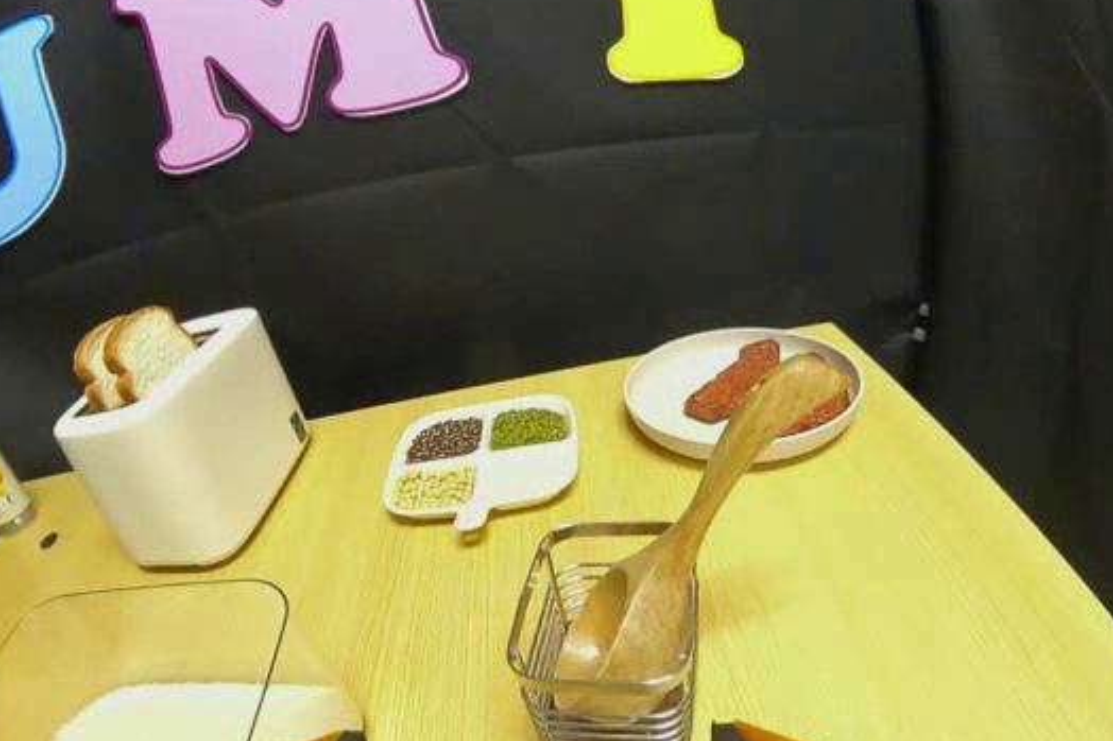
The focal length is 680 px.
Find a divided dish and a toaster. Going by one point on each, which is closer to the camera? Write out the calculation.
Divided dish: pixel (487, 455), depth ≈ 56.1 cm
Toaster: pixel (185, 436), depth ≈ 46.4 cm
Compare the depths: 46.4 < 56.1
Closer to the camera: toaster
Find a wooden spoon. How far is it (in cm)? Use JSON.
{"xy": [704, 510], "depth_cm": 28.2}
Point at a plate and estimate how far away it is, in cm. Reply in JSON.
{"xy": [663, 398], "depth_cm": 59.7}
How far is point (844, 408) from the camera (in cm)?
50.0
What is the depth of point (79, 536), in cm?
60.0
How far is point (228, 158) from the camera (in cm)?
62.5
